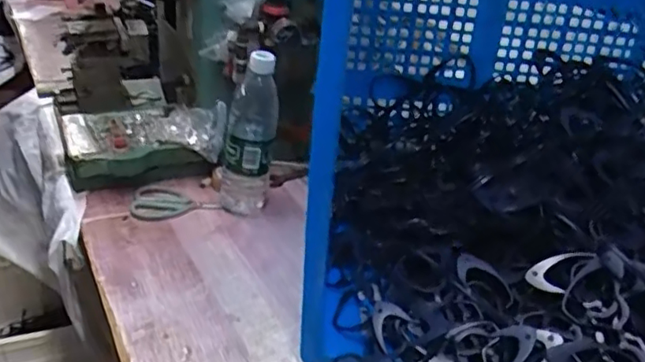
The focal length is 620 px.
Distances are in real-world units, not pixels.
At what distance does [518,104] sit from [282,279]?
14.79 inches

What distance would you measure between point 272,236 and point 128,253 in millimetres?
186

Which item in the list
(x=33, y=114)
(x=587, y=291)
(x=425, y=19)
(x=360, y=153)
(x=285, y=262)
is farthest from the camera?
(x=33, y=114)

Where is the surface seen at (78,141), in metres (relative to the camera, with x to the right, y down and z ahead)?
(-0.354, -0.058, 0.893)

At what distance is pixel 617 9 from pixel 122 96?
2.512 feet

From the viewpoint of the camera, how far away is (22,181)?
1183 mm

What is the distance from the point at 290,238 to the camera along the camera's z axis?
0.814 metres

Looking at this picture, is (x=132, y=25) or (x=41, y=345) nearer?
(x=132, y=25)

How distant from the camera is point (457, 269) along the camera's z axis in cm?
65.9

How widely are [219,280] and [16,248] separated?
758mm

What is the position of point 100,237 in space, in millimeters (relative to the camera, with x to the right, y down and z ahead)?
(-288, 73, 801)

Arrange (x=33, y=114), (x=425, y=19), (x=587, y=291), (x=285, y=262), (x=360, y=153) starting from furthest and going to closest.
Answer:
(x=33, y=114)
(x=360, y=153)
(x=425, y=19)
(x=285, y=262)
(x=587, y=291)

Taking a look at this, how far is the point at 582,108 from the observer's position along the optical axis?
0.789 m

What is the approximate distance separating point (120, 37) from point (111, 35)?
0.014 m

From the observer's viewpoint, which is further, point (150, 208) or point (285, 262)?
point (150, 208)

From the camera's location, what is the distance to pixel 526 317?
1.983 ft

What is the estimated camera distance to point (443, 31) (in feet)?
2.868

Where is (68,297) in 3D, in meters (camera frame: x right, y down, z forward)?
(-0.360, 0.166, 0.874)

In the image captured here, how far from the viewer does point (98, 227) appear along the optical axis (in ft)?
2.704

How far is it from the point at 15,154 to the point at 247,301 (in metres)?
0.669

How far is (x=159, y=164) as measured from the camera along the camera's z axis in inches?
35.26

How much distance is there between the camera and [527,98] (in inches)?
31.31
